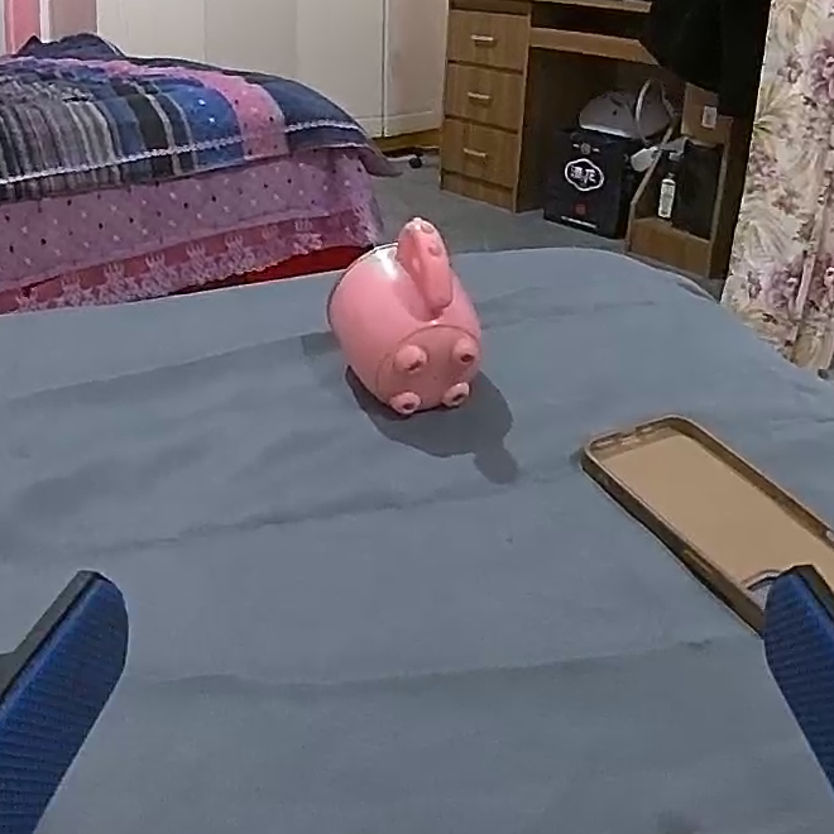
Estimate the pink pig at (407, 335)'s real width, not how big it looks in the image. Around 74 millimetres across.
Give the depth of the grey-clothed table at (316, 695) relative to the camera. 252 millimetres.
